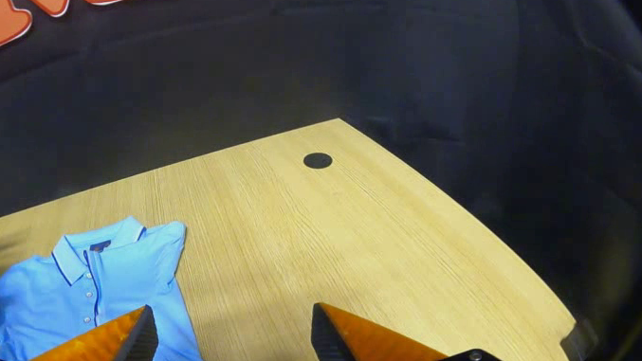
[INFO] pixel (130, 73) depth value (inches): 15
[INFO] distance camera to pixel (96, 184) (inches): 19
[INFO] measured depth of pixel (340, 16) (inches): 19
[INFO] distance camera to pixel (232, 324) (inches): 11
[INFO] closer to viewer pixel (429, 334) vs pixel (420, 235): pixel (429, 334)
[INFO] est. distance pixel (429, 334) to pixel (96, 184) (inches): 25
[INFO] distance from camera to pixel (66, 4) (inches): 10
